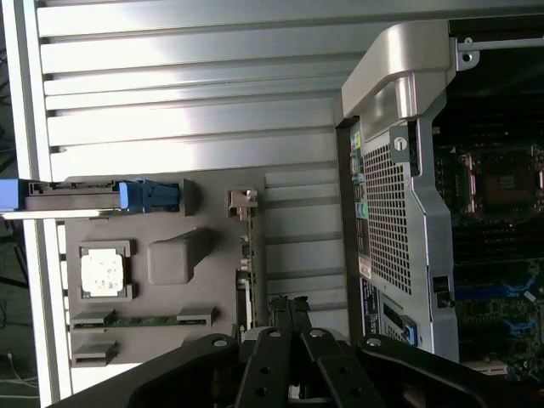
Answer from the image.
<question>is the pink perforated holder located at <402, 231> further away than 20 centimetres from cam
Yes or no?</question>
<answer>I don't see any pink perforated holder in this image.</answer>
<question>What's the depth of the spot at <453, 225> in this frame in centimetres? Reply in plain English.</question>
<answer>The camera is 35.7 centimetres from the spot at <453, 225>.</answer>
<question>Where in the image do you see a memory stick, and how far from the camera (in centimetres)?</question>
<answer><140, 320>, 35.2 centimetres</answer>
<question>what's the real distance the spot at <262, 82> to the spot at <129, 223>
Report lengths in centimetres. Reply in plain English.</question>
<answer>~21.0 centimetres</answer>
